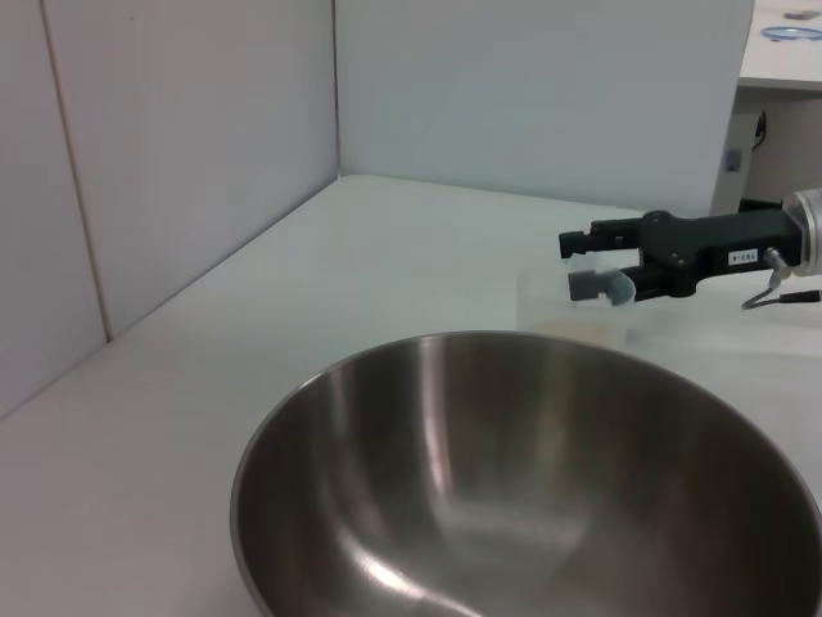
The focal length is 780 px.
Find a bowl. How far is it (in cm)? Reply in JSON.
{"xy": [514, 487], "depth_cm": 41.1}
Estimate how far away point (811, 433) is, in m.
0.476
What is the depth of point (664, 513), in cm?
36.8
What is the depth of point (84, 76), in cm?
49.5
